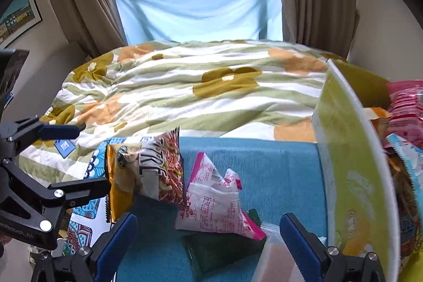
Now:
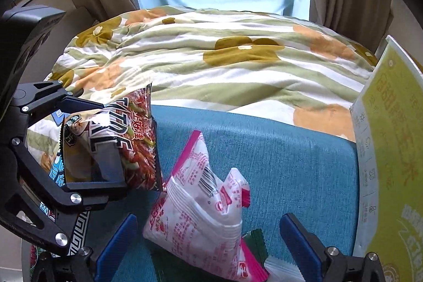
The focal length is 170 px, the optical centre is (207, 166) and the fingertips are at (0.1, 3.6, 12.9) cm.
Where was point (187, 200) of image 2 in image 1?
[206, 189]
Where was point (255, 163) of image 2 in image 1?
[244, 168]
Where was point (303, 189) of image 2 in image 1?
[280, 180]
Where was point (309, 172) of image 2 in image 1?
[282, 169]
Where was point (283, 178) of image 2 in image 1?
[265, 175]
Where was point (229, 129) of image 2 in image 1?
[224, 148]
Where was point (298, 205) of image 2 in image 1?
[278, 191]
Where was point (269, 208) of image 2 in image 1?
[258, 195]
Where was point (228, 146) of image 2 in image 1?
[225, 159]
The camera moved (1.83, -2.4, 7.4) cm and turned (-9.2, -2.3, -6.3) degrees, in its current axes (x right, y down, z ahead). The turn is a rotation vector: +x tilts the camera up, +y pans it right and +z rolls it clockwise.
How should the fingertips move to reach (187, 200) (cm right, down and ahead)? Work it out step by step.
In image 1: (206, 189)
Lens distortion: small
Without the rotation = (206, 189) rotated by (9.2, 2.3, 6.3) degrees = (212, 162)
Disparity in y = 162 − 200 = -38 px
Pixels from centre = 162 − 166 = -4 px
Depth = (focal length × move down − pixels from centre × move ahead) / disparity = (170 × (-2.4) − (-4) × 7.4) / (-38) = (-408 − (-29.6)) / (-38) = -378.4 / (-38) = 10.0 cm
Right of the camera = (x − centre x) × depth / focal length = (187 − 207) × 10.0 / 170 = -1.2 cm
Down from the camera = (y − centre y) × depth / focal length = (200 − 166) × 10.0 / 170 = 2.0 cm
From the fingertips = (right, down, depth) − fingertips = (-1.2, 2.0, 10.0) − (0.1, 3.6, 12.9) = (-1.3, -1.6, -2.9) cm
Between the fingers? no
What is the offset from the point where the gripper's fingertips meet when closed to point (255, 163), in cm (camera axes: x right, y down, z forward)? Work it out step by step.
In image 1: (244, 168)
Lens distortion: small
Without the rotation = (244, 168) rotated by (9.2, 2.3, 6.3) degrees = (253, 145)
Disparity in y = 145 − 163 = -18 px
Pixels from centre = 145 − 166 = -21 px
Depth = (focal length × move down − pixels from centre × move ahead) / disparity = (170 × (-2.4) − (-21) × 7.4) / (-18) = (-408 − (-155.4)) / (-18) = -252.6 / (-18) = 14.0 cm
Right of the camera = (x − centre x) × depth / focal length = (255 − 207) × 14.0 / 170 = 4.0 cm
Down from the camera = (y − centre y) × depth / focal length = (163 − 166) × 14.0 / 170 = -0.2 cm
From the fingertips = (right, down, depth) − fingertips = (4.0, -0.2, 14.0) − (0.1, 3.6, 12.9) = (3.9, -3.8, 1.1) cm
Between the fingers? no
